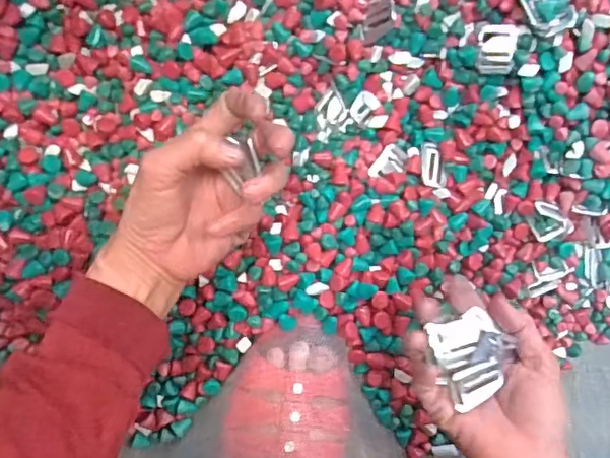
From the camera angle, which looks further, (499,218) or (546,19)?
(499,218)

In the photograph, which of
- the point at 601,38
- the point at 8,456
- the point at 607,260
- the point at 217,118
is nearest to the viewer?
the point at 8,456

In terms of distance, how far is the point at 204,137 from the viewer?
335mm

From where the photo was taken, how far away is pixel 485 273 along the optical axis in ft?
1.548

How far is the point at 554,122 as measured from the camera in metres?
0.439

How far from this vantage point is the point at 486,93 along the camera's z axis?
44.9cm

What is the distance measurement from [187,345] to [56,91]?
226 millimetres

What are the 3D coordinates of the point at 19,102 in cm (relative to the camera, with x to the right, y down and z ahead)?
(-21.6, -9.6, 48.1)

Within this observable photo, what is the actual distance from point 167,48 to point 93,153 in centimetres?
10.4

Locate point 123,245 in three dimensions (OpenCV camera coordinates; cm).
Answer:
(-10.7, 1.1, 35.8)

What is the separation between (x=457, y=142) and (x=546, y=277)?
138mm

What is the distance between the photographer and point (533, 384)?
0.347 metres

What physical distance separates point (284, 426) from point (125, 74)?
0.305 metres

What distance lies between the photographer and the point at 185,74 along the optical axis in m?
0.484

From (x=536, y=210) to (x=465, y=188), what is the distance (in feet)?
0.203

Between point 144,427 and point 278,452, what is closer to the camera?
point 278,452

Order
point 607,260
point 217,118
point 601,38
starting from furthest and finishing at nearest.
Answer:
point 607,260, point 601,38, point 217,118

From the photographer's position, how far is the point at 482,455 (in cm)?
33.3

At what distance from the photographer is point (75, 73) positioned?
494 mm

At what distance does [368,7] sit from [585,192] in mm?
228

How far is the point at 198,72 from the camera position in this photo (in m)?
0.484

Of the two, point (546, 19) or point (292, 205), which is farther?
point (292, 205)

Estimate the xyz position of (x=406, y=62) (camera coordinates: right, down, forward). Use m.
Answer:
(0.083, -0.133, 0.462)
